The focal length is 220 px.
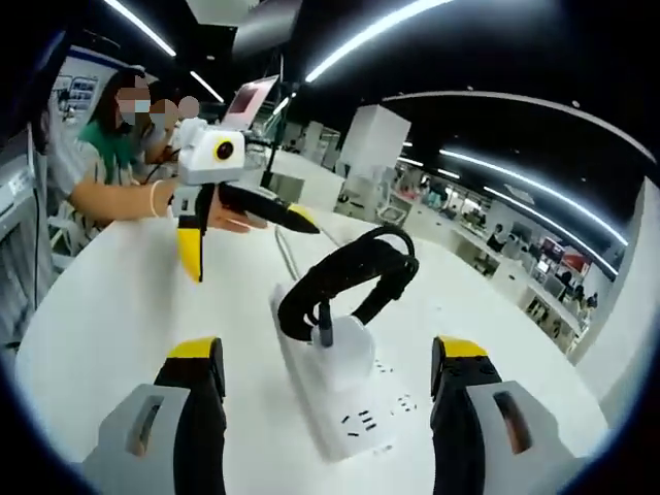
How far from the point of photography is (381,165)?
173.24 inches

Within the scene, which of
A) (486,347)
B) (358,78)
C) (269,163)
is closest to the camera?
(486,347)

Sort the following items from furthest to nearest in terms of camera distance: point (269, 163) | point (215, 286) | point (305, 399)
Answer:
point (269, 163)
point (215, 286)
point (305, 399)

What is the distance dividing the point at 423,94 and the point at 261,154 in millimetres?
3118

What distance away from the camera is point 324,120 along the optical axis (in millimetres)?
4922

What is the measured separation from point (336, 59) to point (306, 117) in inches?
95.69

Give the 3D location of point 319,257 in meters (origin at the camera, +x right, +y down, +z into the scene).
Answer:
(-0.018, 0.020, 0.407)

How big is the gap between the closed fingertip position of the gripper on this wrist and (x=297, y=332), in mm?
34

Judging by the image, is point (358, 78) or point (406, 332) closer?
point (406, 332)

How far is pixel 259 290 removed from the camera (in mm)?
267

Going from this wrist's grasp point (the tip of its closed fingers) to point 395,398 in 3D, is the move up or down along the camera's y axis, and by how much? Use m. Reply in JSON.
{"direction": "down", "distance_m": 0.073}

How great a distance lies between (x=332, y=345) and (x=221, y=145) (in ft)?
0.730

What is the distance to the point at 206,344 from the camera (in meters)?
0.091

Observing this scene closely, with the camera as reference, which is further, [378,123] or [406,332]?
[378,123]

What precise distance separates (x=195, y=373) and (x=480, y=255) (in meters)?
3.212

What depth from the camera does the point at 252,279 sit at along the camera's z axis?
0.279 m

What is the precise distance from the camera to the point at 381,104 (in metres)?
4.136

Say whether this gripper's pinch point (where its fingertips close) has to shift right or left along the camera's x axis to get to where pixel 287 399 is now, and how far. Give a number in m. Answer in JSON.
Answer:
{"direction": "left", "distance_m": 0.046}

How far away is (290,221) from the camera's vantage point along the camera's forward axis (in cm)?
26.9

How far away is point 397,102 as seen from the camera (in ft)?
12.567

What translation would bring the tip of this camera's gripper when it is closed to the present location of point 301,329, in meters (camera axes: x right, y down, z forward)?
(-0.029, 0.000, 0.009)

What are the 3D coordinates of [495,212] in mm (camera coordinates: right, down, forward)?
(3863, -774, 3921)

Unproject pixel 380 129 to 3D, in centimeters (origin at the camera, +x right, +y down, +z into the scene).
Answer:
(111.3, -253.8, 415.2)

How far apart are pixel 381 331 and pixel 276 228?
303 millimetres

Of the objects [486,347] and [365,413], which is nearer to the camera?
[365,413]

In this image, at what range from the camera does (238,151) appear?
21.9cm
